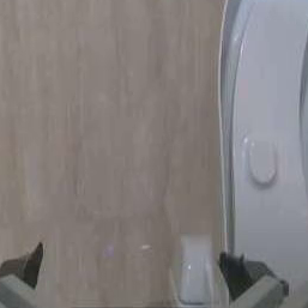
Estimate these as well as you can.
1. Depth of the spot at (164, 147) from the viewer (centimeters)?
73.1 centimeters
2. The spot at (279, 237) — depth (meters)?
0.418 meters
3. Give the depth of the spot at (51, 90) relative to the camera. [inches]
28.0 inches
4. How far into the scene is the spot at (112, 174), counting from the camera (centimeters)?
71.9 centimeters
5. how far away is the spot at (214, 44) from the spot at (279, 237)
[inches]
15.7 inches
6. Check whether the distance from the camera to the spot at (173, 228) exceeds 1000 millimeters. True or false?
false
